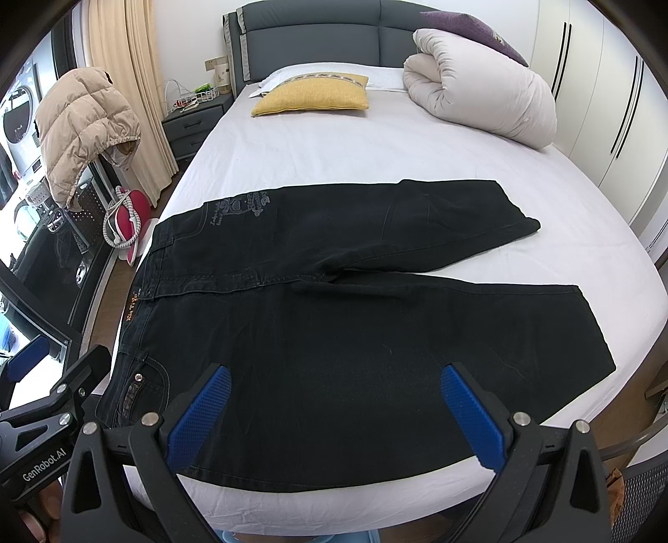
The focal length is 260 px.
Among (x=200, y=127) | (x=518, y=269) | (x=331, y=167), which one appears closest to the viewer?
(x=518, y=269)

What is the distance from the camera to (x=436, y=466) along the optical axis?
191mm

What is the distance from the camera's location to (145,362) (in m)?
0.234

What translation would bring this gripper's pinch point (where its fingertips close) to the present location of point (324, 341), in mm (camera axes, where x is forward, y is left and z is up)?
(135, 11, -19)

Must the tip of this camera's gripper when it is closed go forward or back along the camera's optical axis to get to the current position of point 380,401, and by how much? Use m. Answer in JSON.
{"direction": "forward", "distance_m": 0.100}

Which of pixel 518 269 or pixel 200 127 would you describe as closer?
pixel 518 269

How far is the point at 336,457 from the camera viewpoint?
0.199m

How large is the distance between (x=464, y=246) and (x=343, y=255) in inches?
7.31

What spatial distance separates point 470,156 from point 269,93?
73.8cm

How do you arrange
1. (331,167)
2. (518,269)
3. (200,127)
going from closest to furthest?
(518,269) → (331,167) → (200,127)

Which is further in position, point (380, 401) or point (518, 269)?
point (518, 269)

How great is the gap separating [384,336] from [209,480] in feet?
0.794

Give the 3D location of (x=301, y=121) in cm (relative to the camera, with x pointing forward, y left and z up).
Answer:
(65.3, 9.7, 50.4)

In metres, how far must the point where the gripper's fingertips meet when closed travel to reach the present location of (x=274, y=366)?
0.141

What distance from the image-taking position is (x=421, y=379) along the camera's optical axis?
239 millimetres

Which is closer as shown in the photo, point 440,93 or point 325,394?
point 325,394

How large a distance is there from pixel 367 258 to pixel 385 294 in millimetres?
53

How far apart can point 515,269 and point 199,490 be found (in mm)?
512

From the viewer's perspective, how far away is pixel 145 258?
0.333 metres

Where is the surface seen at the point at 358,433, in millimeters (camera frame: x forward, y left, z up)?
(212, -23, -135)

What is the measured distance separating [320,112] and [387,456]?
35.64 inches

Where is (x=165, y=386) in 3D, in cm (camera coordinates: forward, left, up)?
(22.4, 18.5, -10.7)

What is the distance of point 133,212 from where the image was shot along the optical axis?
0.920 metres

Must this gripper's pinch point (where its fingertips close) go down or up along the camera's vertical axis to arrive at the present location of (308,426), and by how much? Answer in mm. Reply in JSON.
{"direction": "down", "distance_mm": 93}

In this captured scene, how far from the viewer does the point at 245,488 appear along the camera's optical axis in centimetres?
18.0

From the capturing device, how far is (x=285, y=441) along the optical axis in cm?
20.7

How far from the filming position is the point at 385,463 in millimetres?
196
